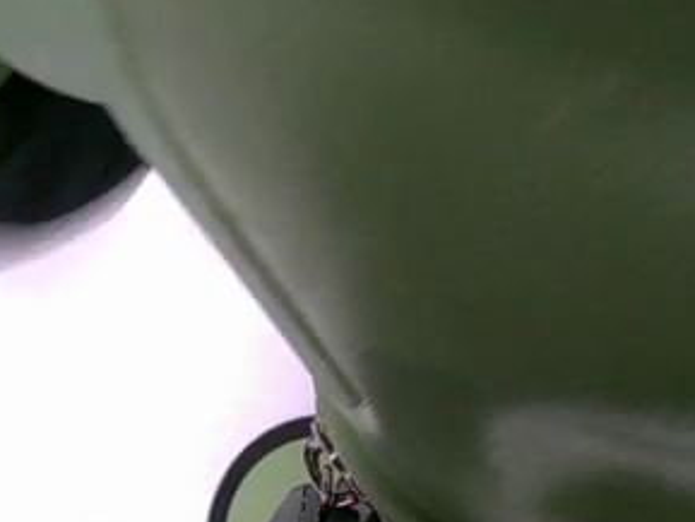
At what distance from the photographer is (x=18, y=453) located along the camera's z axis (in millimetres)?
296

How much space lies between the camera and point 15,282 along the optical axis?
1.088 ft

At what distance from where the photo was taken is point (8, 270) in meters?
0.336

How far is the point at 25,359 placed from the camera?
314mm

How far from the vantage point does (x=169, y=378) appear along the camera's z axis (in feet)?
0.959
